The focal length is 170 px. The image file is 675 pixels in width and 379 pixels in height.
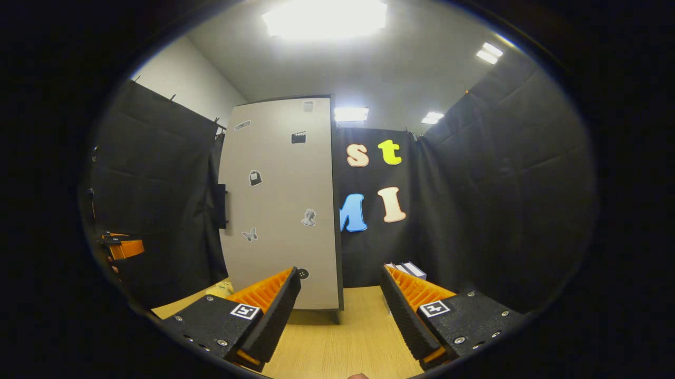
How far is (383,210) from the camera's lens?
1167mm

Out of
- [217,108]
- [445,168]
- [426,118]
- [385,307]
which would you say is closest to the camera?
[385,307]

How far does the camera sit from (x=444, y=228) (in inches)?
36.74

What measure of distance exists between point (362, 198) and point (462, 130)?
873 mm

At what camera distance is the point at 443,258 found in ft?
2.820

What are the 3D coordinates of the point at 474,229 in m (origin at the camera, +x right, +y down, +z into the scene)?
(0.740, 0.222, 0.677)

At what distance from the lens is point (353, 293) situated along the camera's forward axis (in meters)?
0.716

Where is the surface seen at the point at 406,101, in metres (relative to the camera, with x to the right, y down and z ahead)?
(1.177, -1.810, 2.357)

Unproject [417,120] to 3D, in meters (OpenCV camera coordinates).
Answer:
(1.632, -1.713, 2.894)

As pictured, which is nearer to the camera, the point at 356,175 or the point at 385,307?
the point at 385,307

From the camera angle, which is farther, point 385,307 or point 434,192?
point 434,192

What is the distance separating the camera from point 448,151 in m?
0.937

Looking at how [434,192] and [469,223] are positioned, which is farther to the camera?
[434,192]

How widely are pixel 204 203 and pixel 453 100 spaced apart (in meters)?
3.745

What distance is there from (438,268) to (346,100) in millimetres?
2878

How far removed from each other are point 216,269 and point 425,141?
76.40 inches

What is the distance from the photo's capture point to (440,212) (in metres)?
1.006

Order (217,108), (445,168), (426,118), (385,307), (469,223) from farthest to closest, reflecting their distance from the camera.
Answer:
(426,118), (217,108), (445,168), (469,223), (385,307)

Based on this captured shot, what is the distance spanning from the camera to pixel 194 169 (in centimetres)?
84.2

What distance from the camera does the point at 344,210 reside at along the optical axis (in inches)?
45.84

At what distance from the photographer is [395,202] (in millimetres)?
1185

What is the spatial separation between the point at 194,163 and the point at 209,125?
16.81 inches

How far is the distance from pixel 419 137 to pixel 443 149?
42.7cm
